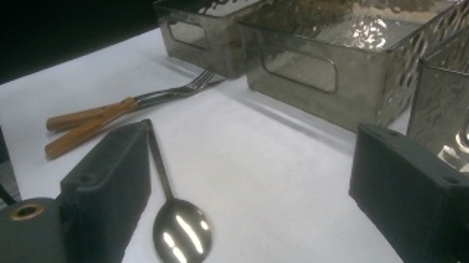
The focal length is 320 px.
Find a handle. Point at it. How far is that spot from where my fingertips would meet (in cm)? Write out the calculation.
Where the fingertips would meet: pixel (246, 139), depth ~ 11.2 cm
Handle: pixel (88, 130), depth ~ 31.8 cm
Ahead = object depth - fingertip depth = 31.8 - 11.2 = 20.6 cm
Right of the fingertips ~ -14.1 cm
Down from the fingertips ~ 0.3 cm
Total distance = sqrt(ahead**2 + right**2 + down**2) = sqrt(20.6**2 + (-14.1)**2 + 0.3**2) = 25.0 cm
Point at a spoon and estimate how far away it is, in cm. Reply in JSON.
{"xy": [181, 227], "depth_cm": 21.7}
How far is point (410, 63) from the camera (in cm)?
24.7
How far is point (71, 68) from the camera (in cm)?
49.1
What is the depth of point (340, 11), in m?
0.43
